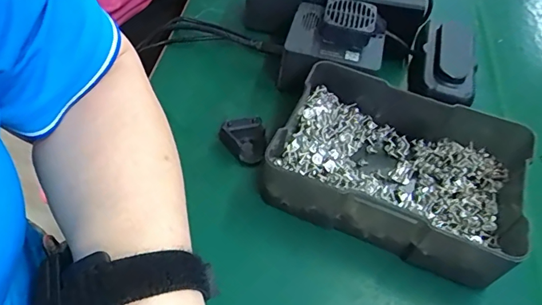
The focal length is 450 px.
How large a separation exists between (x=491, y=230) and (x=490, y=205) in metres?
0.02

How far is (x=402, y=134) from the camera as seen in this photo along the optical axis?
36.4 centimetres

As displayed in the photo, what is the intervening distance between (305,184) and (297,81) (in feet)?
0.38

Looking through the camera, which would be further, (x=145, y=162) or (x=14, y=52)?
(x=145, y=162)

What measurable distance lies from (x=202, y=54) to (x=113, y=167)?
0.20m

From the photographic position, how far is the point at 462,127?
1.136 feet

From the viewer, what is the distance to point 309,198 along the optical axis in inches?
11.48

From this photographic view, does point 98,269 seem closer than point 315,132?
Yes

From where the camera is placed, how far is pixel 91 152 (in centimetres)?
24.1

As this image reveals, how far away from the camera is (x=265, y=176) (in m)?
0.30

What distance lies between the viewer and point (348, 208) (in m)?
0.29

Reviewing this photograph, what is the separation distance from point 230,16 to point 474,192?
0.895 ft

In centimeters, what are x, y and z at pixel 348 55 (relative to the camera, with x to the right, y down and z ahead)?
(6.1, -7.8, 36.7)

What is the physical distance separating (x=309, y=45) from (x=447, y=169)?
141 mm

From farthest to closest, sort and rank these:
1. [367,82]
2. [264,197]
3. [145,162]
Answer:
[367,82] > [264,197] > [145,162]

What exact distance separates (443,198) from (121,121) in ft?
0.74

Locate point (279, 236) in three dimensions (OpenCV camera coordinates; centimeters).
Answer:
(0.5, 5.7, 30.4)

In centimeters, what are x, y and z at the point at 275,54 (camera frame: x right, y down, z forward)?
(0.4, -8.5, 39.3)

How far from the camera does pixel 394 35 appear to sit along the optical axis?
15.66 inches

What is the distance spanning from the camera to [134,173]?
0.23m

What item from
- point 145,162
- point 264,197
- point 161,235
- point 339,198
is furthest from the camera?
point 264,197

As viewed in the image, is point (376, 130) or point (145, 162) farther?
point (376, 130)

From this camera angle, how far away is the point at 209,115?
367 mm
